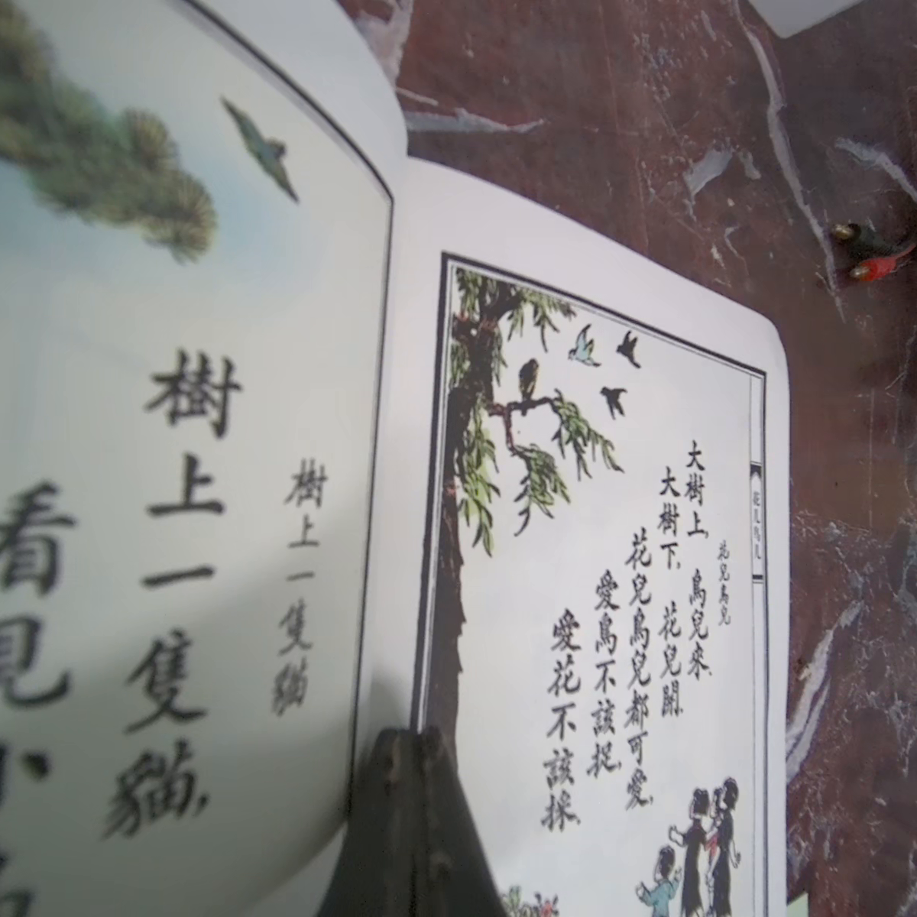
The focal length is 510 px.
whats the distance gripper tips -> the book at (202,450)
Measure in centimeters.
7 cm
What advance is still needed to bring the fingertips level with the page at (584,507) in centimeters?
4 cm
How far laterally do the gripper fingers have to travel to be aligned with the page at (584,507) in centimeters?
right: 4 cm
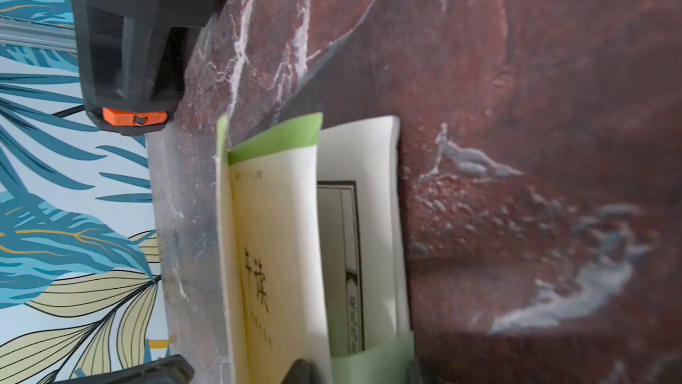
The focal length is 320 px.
whats the distance gripper tips -> the book at (314,286)
Measure in centimeters.
3 cm
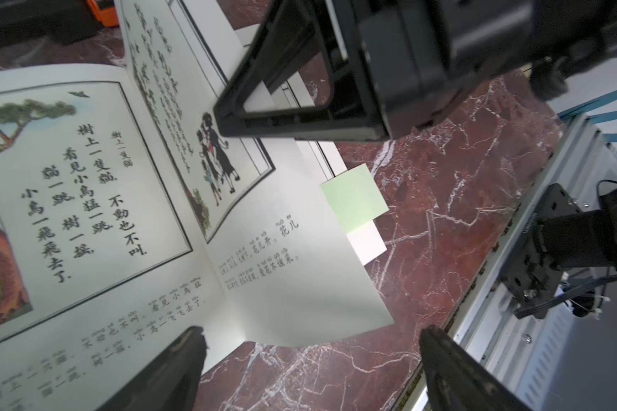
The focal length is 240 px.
whats the distance gripper tips -> the page at (93,277)
Measure in centimeters.
19 cm
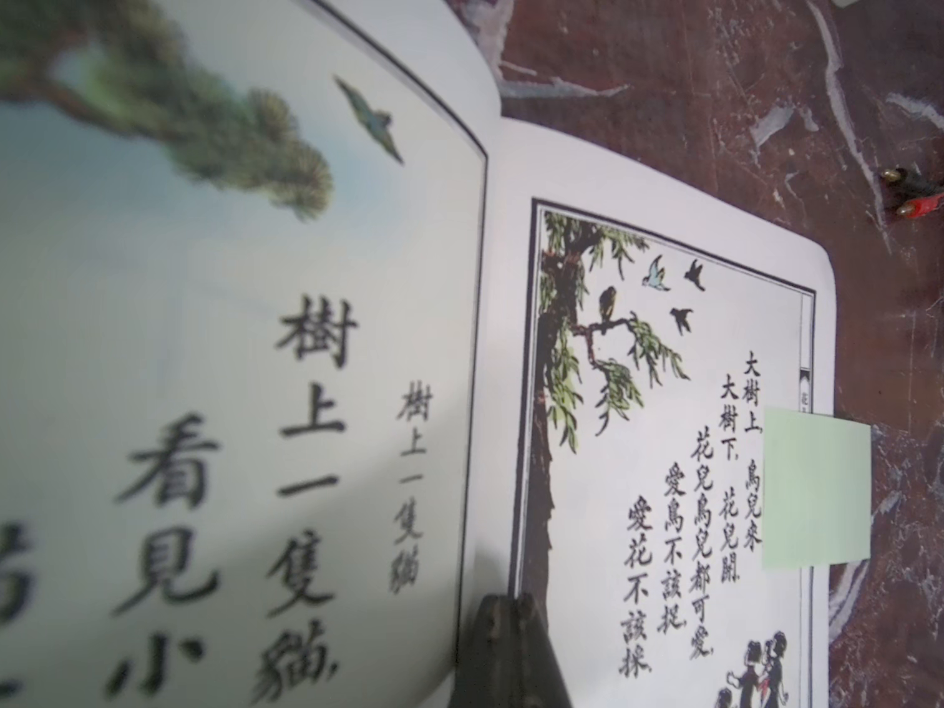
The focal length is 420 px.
whats the distance gripper tips -> the pale green sticky note at (816,448)
Measure in centimeters.
14 cm
